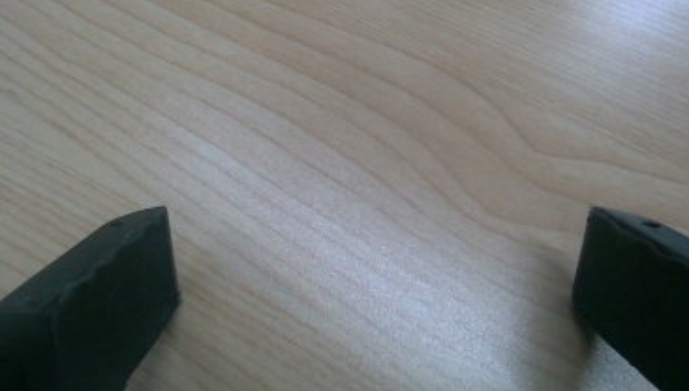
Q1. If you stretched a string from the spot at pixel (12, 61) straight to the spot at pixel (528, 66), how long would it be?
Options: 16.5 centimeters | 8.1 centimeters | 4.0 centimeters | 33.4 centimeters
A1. 16.5 centimeters

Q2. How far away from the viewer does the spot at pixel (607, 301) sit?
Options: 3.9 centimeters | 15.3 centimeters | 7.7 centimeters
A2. 7.7 centimeters

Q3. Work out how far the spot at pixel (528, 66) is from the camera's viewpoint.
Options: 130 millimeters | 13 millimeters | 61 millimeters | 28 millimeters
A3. 130 millimeters

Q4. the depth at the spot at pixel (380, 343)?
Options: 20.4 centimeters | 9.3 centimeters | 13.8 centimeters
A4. 9.3 centimeters

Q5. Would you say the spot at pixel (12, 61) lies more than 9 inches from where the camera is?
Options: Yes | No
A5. No

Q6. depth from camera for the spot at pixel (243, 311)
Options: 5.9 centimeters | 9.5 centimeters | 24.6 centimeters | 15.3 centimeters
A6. 9.5 centimeters

